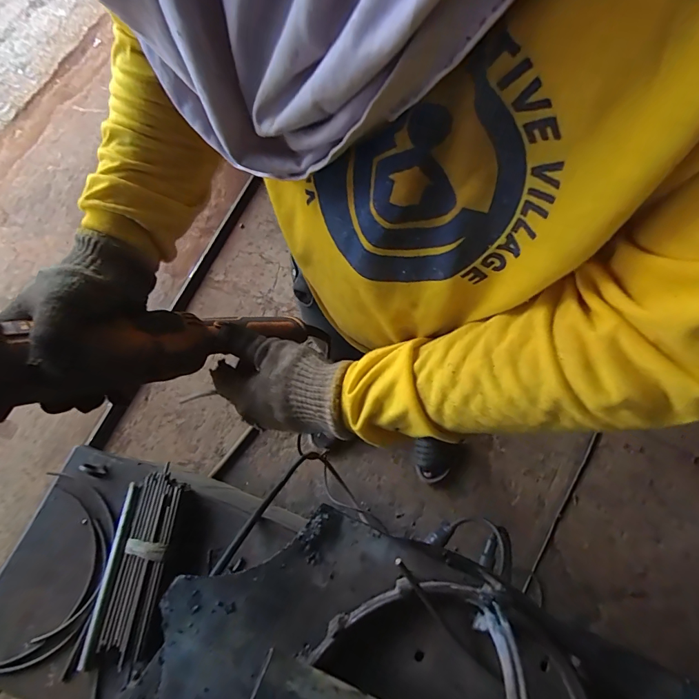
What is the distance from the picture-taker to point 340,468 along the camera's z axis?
116.1 cm

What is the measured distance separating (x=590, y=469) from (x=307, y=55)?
1.34 metres

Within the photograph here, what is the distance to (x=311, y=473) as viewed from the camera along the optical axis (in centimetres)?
115.1

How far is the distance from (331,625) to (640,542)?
1.20m

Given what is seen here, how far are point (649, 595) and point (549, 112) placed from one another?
1415 millimetres

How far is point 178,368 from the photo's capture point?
0.38 metres

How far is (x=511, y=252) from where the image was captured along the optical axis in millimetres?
223

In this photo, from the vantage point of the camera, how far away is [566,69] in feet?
0.46

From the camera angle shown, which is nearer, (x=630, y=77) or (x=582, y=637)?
(x=630, y=77)

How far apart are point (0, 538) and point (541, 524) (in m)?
1.46

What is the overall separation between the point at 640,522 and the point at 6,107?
9.775 feet

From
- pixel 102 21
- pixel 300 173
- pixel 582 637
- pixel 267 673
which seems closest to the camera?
pixel 300 173

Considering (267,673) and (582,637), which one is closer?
(267,673)

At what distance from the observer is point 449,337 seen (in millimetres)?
276

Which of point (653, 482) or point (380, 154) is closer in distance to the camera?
point (380, 154)

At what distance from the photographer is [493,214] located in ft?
0.70

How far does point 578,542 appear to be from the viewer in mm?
1131

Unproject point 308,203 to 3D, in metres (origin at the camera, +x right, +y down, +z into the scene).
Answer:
(-0.029, -0.105, 0.288)

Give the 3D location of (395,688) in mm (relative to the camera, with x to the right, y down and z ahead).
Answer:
(35, 260, 309)

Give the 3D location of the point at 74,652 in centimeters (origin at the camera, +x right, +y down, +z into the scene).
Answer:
(-38.3, 42.1, 56.0)

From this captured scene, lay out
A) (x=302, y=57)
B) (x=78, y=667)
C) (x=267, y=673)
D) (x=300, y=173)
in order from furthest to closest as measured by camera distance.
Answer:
(x=78, y=667) > (x=267, y=673) > (x=300, y=173) > (x=302, y=57)

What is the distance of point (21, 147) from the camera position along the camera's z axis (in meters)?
1.79

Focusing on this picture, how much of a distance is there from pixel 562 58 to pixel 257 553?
2.226ft
